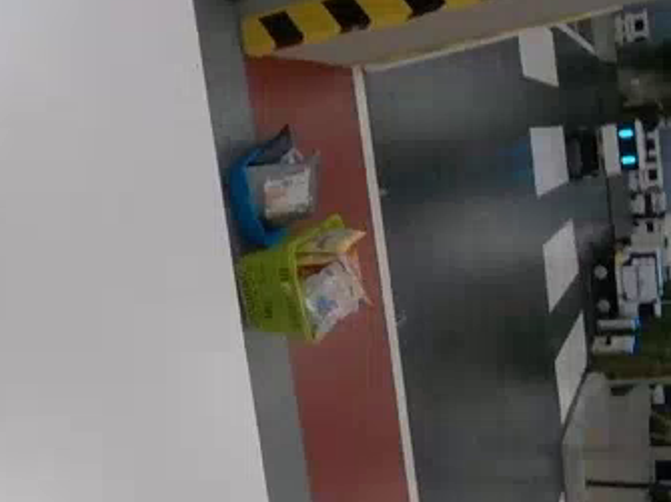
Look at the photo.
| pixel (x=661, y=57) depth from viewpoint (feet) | 44.9 |
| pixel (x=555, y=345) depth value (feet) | 21.6 |
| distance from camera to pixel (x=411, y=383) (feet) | 10.7 |
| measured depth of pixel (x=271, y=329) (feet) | 6.6 |
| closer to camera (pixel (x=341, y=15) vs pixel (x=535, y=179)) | pixel (x=341, y=15) |
